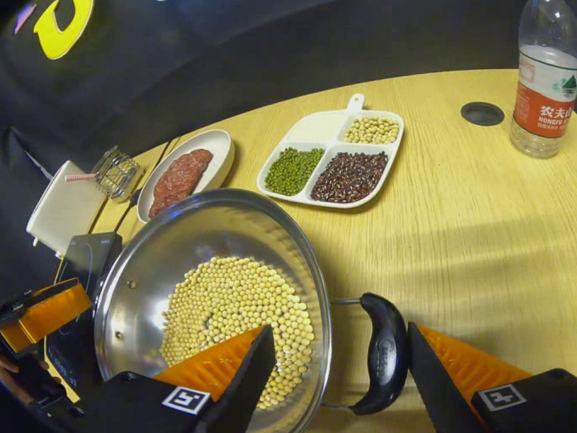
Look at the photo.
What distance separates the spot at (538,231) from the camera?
Around 15.5 cm.

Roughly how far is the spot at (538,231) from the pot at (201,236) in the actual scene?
approx 33.4 cm

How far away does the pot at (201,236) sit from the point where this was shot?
Close to 29.7 cm.

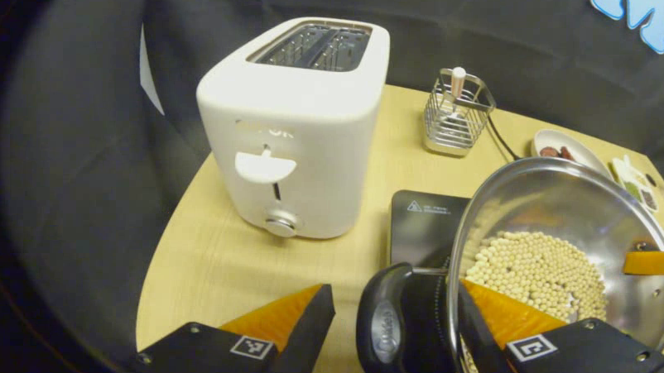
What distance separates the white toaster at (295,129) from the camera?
Around 15.0 cm.

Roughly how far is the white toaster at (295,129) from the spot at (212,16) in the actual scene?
approx 50.5 cm

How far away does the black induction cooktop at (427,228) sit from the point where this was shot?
Close to 22.2 cm.

